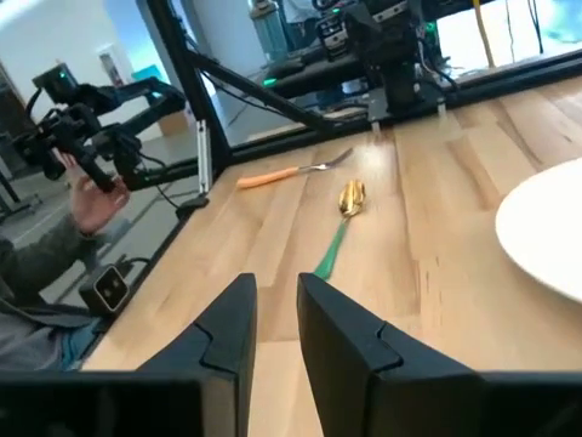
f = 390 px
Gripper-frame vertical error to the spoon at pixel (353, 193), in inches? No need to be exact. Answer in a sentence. For the arm to point straight at the spoon at pixel (353, 193), its up/down shift in gripper coordinates is 3 inches down.
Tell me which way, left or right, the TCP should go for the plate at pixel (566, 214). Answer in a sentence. With the gripper as reference, the plate at pixel (566, 214) sits to the right.
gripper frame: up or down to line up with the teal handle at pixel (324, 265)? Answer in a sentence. In the end effector's frame, pointing straight at the teal handle at pixel (324, 265) requires the gripper to move down.
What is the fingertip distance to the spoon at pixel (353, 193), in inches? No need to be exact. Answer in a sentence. The gap between the jaw tips and the spoon at pixel (353, 193) is about 16 inches.
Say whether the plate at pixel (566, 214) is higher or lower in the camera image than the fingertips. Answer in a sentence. The plate at pixel (566, 214) is higher in the camera image.
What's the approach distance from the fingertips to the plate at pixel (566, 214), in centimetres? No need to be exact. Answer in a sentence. To be level with the plate at pixel (566, 214), the gripper must still advance 22 centimetres.
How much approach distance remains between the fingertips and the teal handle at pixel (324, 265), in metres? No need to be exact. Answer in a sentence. For the fingertips to be even with the teal handle at pixel (324, 265), the arm must advance 0.27 metres.
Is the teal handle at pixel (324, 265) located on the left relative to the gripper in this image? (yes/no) No
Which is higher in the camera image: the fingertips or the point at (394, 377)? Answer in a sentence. In the camera image, the fingertips appear higher than the point at (394, 377).
